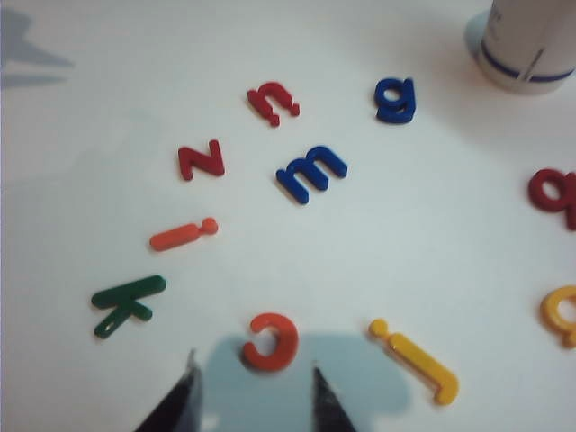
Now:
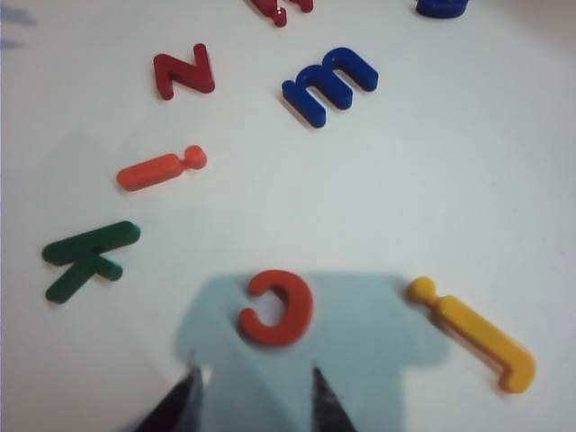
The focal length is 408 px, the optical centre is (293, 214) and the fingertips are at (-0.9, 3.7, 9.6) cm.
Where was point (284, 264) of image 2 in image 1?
[276, 308]
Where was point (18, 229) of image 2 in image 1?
[71, 280]
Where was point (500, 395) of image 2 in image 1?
[434, 407]
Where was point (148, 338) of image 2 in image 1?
[172, 365]
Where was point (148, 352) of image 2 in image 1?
[172, 375]
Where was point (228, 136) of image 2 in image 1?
[234, 210]
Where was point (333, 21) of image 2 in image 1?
[315, 123]
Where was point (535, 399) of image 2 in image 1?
[459, 409]
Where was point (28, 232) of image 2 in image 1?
[79, 283]
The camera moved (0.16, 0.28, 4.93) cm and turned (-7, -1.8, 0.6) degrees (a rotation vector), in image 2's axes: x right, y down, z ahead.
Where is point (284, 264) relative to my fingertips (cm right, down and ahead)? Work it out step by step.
In image 1: (276, 308)
Lens distortion: small
With the camera's turn undone = (276, 308) rotated by (7, 1.8, -0.6) degrees = (290, 257)
Parallax in y = 257 - 264 = -7 px, too small to triangulate
Depth ~ 13.8 cm
Right of the camera = (x - centre x) * depth / focal length = (284 - 293) * 13.8 / 408 = -0.3 cm
Down from the camera = (y - centre y) * depth / focal length = (264 - 214) * 13.8 / 408 = 1.7 cm
Offset = (right, down, depth) - fingertips = (-0.3, 1.7, 13.8) - (-0.9, 3.7, 9.6) = (0.6, -2.0, 4.2) cm
Between the fingers? no
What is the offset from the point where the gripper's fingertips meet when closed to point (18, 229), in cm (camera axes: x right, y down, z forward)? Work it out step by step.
In image 1: (71, 280)
Lens distortion: small
With the camera's turn undone = (71, 280) rotated by (7, 1.8, -0.6) degrees = (90, 231)
Parallax in x = 90 - 18 = 72 px
Pixels from centre = 90 - 293 = -203 px
Depth = (focal length * move right - pixels from centre * move ahead) / parallax = (408 * 0.16 - (-203) * 4.93) / 72 = (65.28 - (-1000.79)) / 72 = 1066.07 / 72 = 14.8 cm
Right of the camera = (x - centre x) * depth / focal length = (18 - 293) * 14.8 / 408 = -10.0 cm
Down from the camera = (y - centre y) * depth / focal length = (229 - 214) * 14.8 / 408 = 0.5 cm
Offset = (right, down, depth) - fingertips = (-10.0, 0.5, 14.8) - (-0.9, 3.7, 9.6) = (-9.1, -3.2, 5.2) cm
Between the fingers? no
